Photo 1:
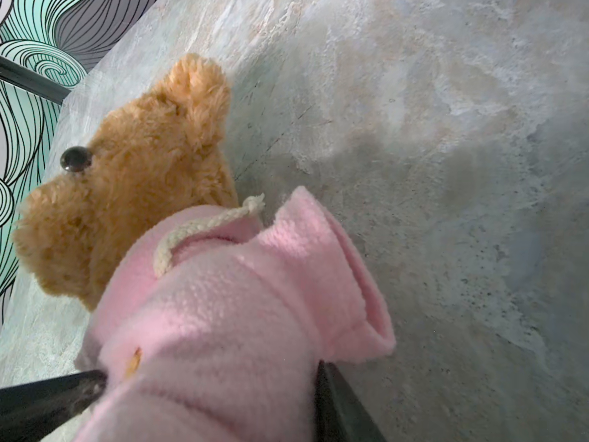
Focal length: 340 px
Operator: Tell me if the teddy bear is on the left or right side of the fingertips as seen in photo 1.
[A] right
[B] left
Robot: B
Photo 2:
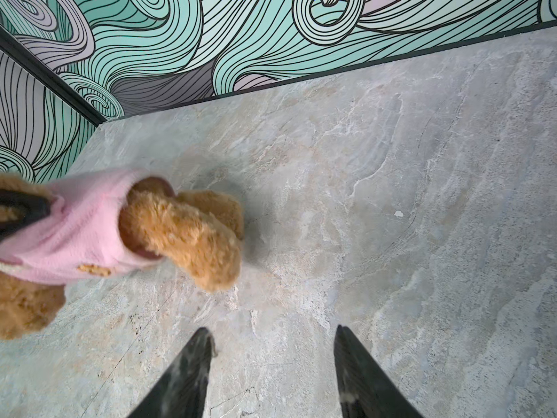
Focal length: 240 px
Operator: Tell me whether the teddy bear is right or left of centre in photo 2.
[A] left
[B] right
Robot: A
